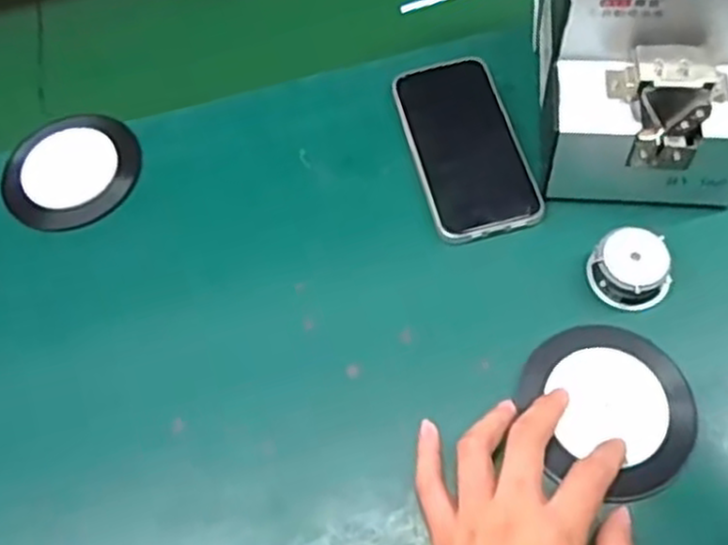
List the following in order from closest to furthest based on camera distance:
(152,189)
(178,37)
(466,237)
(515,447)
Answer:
(515,447)
(466,237)
(152,189)
(178,37)

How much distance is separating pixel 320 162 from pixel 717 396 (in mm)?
301

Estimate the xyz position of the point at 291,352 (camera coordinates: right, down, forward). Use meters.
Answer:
(-0.046, 0.050, 0.488)

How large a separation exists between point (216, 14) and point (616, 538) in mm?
515

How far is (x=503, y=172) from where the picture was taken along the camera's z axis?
519 mm

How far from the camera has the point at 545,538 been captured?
1.214ft

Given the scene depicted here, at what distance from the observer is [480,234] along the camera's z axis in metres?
0.500

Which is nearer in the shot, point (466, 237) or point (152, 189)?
point (466, 237)

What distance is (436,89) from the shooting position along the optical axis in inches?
21.65

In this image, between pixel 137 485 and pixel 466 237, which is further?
pixel 466 237

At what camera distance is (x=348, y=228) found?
0.521 m

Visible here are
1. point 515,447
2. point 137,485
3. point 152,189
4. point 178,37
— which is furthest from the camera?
point 178,37

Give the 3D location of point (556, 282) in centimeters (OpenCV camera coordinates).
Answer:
(12.4, 0.6, 48.5)

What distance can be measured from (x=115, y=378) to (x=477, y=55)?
1.133 ft

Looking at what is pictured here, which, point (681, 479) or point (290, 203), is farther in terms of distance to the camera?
point (290, 203)

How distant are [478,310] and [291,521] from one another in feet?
0.555

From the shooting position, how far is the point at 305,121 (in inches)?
22.09

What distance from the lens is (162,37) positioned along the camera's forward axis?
648mm

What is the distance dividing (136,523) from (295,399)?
112mm

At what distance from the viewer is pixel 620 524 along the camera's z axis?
40.4cm

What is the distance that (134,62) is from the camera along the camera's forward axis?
0.640 metres

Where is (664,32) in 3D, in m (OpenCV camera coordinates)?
(0.185, -0.148, 0.450)

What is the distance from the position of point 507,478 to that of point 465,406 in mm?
68
